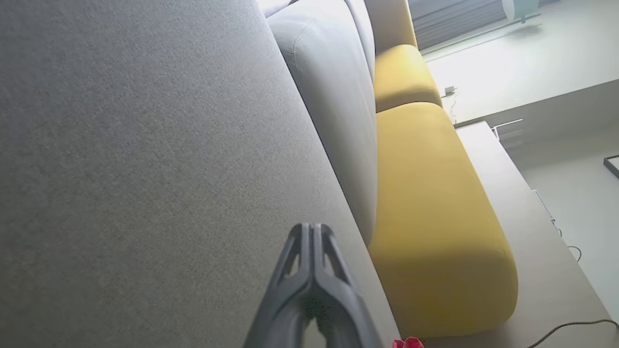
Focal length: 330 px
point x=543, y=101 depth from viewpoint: 6 feet
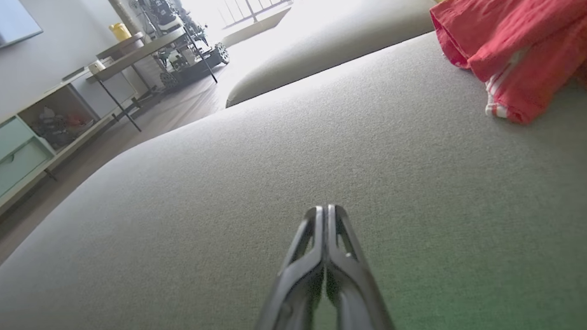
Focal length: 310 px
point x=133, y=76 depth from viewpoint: 11 feet
